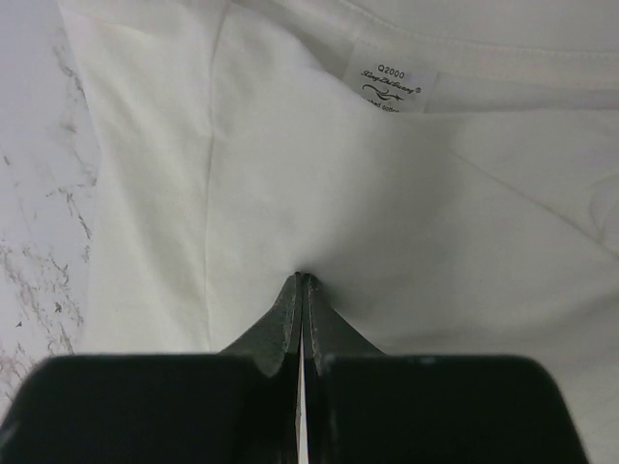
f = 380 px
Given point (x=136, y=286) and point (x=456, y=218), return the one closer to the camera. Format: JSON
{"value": "point (x=456, y=218)"}

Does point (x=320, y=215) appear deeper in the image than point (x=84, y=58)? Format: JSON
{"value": false}

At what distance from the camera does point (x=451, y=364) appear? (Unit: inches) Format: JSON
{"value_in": 1.3}

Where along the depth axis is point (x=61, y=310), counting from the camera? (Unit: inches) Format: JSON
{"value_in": 8.2}

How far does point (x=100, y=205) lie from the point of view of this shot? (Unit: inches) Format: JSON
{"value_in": 7.1}

